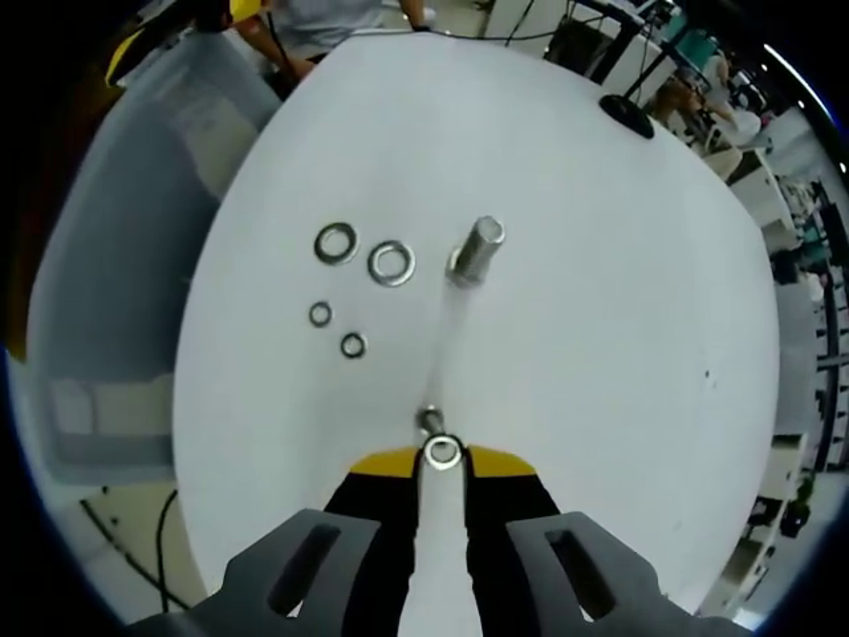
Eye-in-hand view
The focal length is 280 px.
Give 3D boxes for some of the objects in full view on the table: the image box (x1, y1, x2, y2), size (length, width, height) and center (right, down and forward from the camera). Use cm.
small metal bolt: [447, 216, 505, 288], [2.7, 2.2, 6.7], [3.2, -3.9, 17.6] cm

